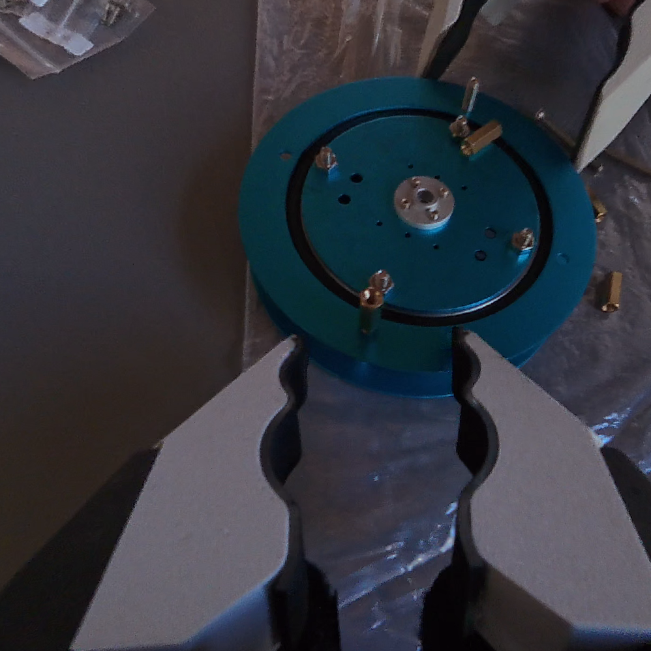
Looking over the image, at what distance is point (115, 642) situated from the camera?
0.062m

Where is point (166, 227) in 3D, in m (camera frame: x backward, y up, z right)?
(-0.207, 0.033, -0.056)

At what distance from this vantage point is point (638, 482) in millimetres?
78

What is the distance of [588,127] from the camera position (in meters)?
0.187

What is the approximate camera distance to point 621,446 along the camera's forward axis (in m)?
0.164

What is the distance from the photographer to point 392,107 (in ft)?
0.660

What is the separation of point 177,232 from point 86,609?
0.157m

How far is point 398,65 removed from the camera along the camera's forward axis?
9.74 inches

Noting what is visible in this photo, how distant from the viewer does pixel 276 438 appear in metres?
0.098

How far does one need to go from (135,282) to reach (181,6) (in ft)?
0.468

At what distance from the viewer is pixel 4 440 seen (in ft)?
0.556

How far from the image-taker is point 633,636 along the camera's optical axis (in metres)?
0.055

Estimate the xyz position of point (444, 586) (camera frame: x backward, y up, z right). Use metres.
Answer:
(-0.144, -0.079, 0.036)

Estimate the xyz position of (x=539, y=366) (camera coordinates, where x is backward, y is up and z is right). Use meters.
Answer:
(-0.179, -0.016, 0.077)
